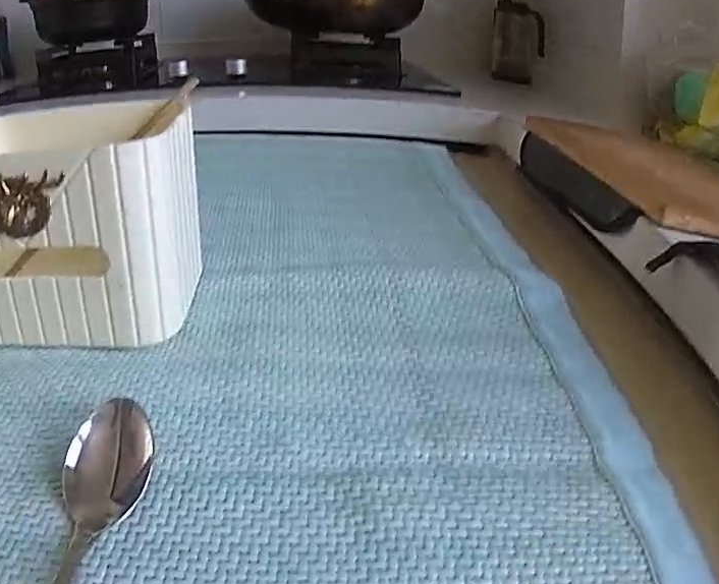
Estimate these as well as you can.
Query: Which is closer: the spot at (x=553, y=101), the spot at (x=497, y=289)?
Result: The spot at (x=497, y=289).
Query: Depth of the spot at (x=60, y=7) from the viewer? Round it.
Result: Roughly 91 cm.
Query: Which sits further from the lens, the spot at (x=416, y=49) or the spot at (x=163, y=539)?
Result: The spot at (x=416, y=49).
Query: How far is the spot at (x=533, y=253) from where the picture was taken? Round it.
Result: Roughly 54 cm.
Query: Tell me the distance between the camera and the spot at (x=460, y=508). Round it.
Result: Roughly 26 cm.
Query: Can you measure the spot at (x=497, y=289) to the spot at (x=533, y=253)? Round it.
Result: Roughly 11 cm.
